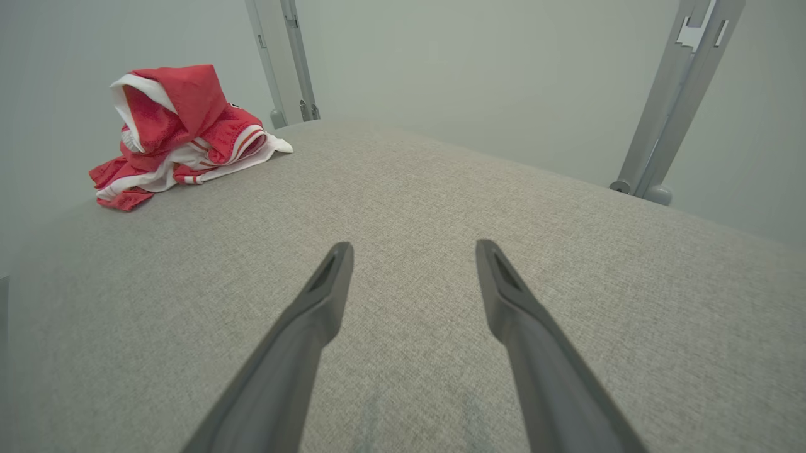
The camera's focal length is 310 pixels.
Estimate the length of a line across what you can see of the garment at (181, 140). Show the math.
True size ≈ 12.1 cm
Endpoints: (156, 69), (197, 183)
Size in pixels = sqrt((197 - 156)^2 + (183 - 69)^2) = 121 px
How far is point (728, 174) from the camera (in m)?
0.472
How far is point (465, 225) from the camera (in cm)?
26.0
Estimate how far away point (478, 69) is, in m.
0.657
